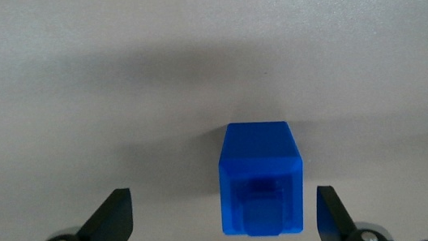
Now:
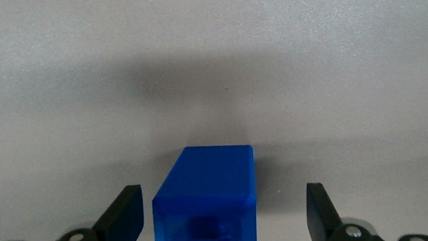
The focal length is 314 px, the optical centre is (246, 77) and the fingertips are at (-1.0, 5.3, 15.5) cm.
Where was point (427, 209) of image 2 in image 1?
out of view
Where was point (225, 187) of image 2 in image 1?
[275, 152]
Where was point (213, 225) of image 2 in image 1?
[270, 181]
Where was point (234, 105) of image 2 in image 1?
[272, 87]
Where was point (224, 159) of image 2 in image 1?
[268, 132]
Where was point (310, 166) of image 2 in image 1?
[337, 139]
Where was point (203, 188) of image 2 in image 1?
[256, 154]
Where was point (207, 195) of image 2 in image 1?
[262, 158]
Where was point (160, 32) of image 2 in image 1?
[209, 24]
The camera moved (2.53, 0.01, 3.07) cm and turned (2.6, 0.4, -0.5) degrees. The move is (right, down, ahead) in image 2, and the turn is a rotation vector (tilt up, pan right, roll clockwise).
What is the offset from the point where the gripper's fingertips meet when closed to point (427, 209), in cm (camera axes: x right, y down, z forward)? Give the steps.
In image 1: out of view, so can't triangulate
Depth by eye: about 21.1 cm
Right of the camera: about 12.3 cm
Down from the camera: about 9.0 cm
Offset = (right, down, depth) - fingertips = (12.3, 9.0, 21.1) - (-1.0, 5.3, 15.5) = (13.3, 3.7, 5.6) cm
Would the fingertips close on that exact spot? no
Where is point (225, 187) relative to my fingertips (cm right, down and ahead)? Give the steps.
In image 1: (275, 152)
Lens distortion: small
With the camera's turn undone = (275, 152) rotated by (-2.6, -0.4, 0.5) degrees = (272, 167)
Shift in x = 272 - 225 = 47 px
Pixels from centre = 272 - 246 = 26 px
Depth = (focal length * move right - pixels from centre * move ahead) / shift = (314 * 2.53 - 26 * 3.07) / 47 = (794.42 - 79.82) / 47 = 714.6 / 47 = 15.2 cm
Right of the camera = (x - centre x) * depth / focal length = (225 - 246) * 15.2 / 314 = -1.0 cm
Down from the camera = (y - centre y) * depth / focal length = (187 - 77) * 15.2 / 314 = 5.3 cm
Offset = (right, down, depth) - fingertips = (-1.0, 5.3, 15.2) - (-1.0, 5.3, 15.5) = (0.0, 0.0, -0.3) cm
Would the fingertips close on that exact spot? yes
